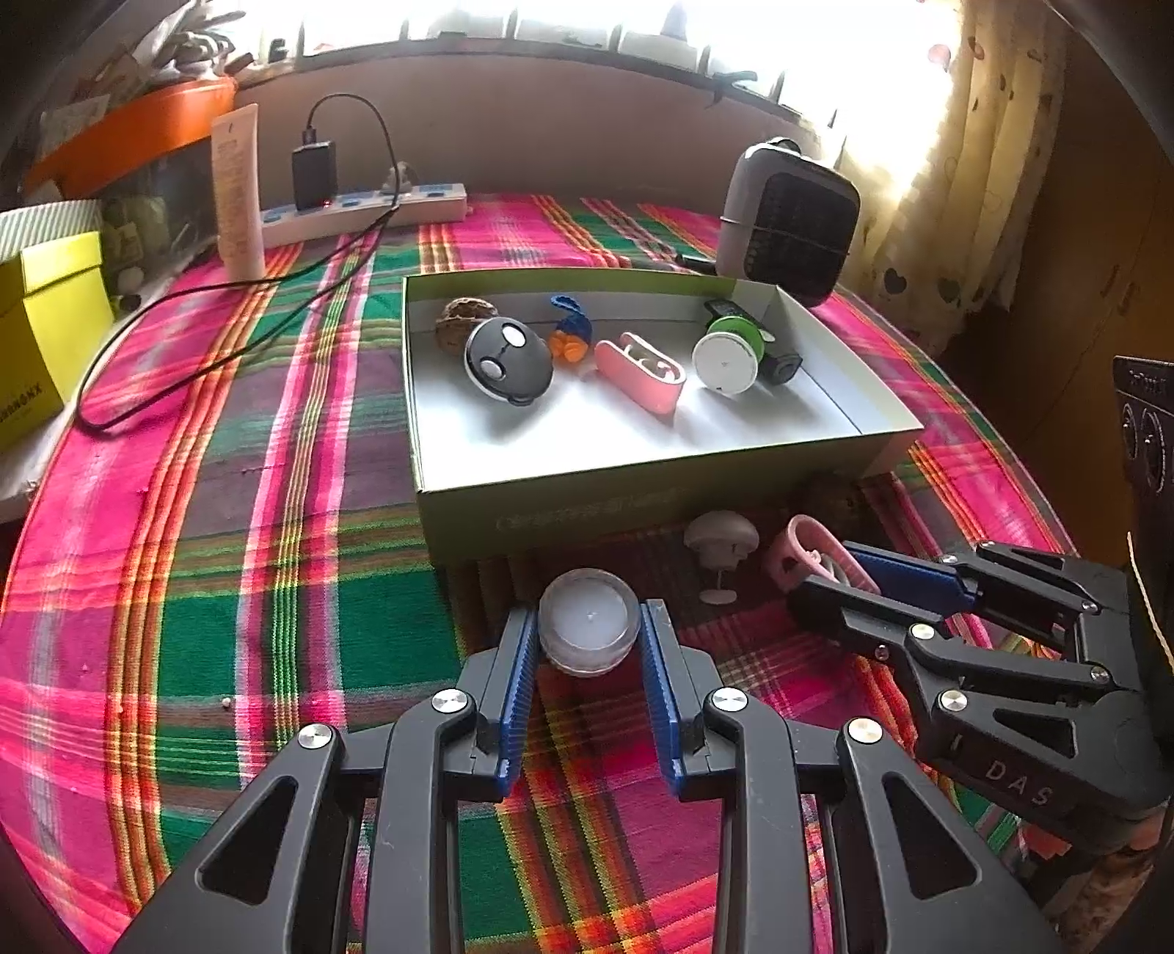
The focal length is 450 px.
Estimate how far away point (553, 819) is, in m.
0.097
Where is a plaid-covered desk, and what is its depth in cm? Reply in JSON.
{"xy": [221, 514], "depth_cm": 13.3}
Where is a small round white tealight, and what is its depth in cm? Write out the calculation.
Pixel: (589, 621)
Opposite edges: (589, 568), (589, 677)
Apparent span = 677 - 568 = 109 px
Actual span ≈ 2.9 cm
Distance from the camera = focal length * actual span / apparent span = 450 * 2.9 / 109 = 12.0 cm
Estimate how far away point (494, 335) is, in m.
0.186
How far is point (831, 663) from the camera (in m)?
0.138
